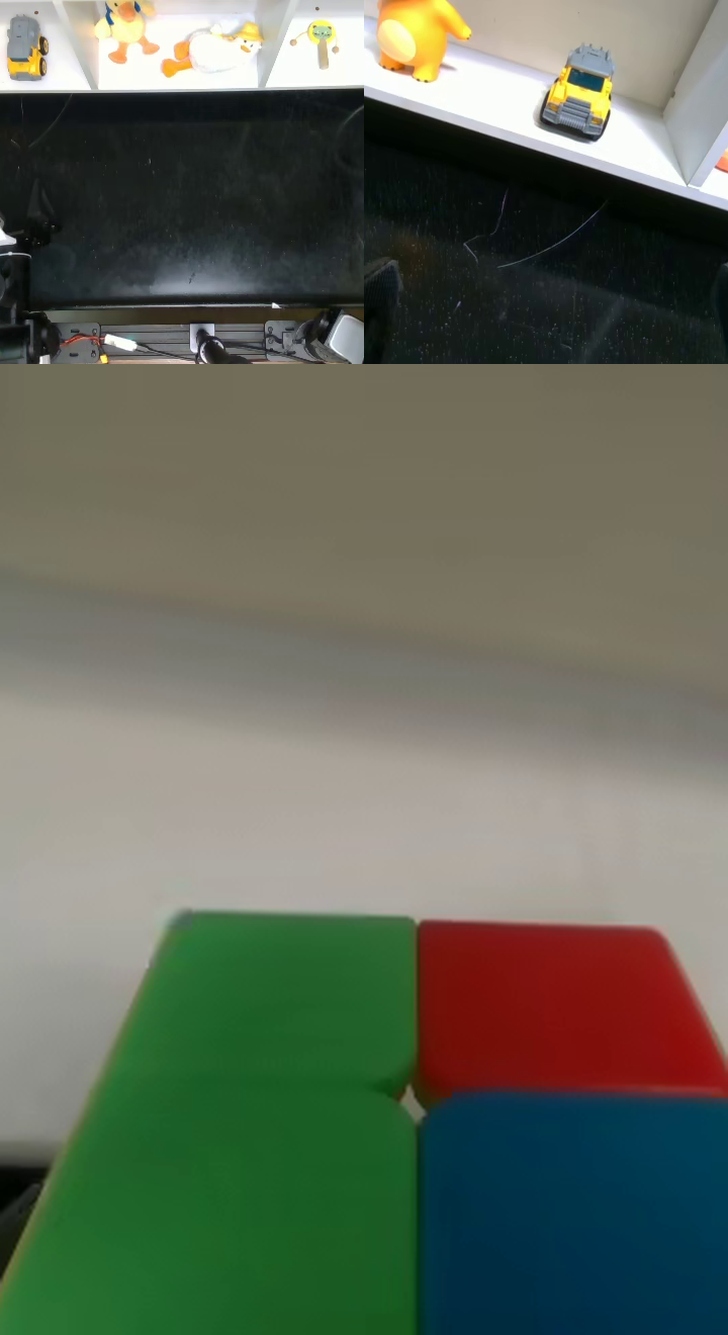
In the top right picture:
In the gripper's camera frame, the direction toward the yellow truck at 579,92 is up.
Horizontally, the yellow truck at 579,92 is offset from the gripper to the right.
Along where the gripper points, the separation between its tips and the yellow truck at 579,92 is 0.23 m.
